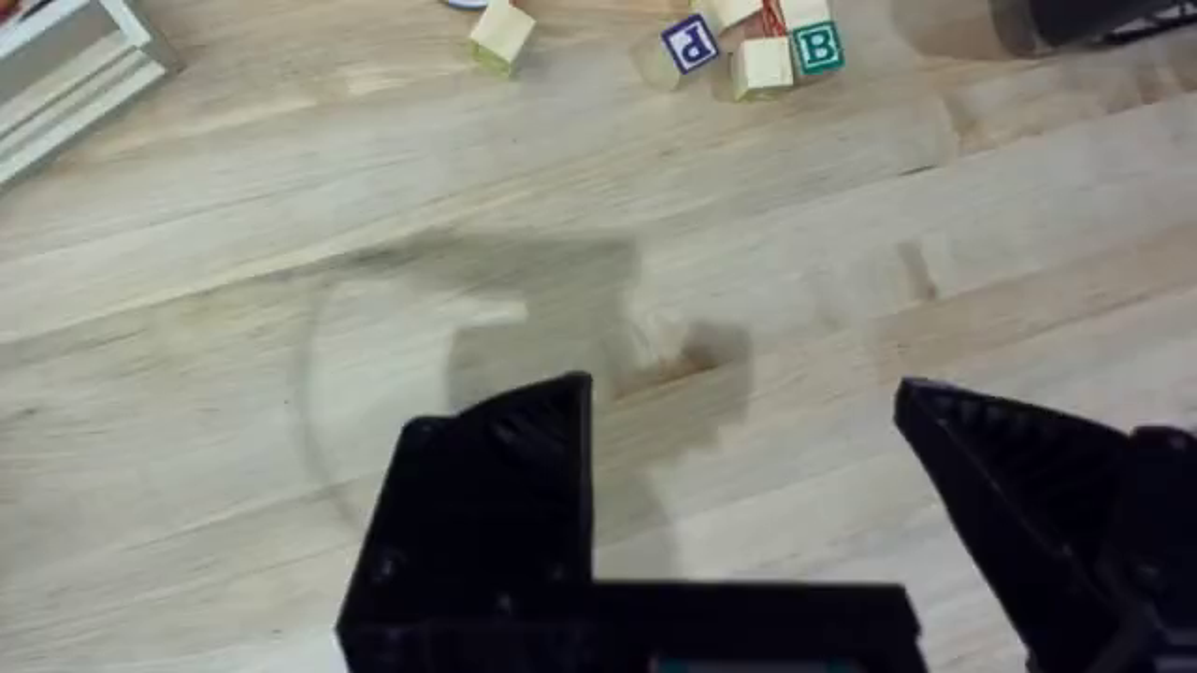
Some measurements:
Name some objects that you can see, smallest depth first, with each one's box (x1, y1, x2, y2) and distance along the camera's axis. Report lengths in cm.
wooden alphabet block: [469, 0, 535, 77]; 40.8 cm
wooden alphabet block: [662, 13, 720, 75]; 42.2 cm
wooden alphabet block: [731, 36, 795, 101]; 42.9 cm
wooden alphabet block: [791, 21, 845, 77]; 43.2 cm

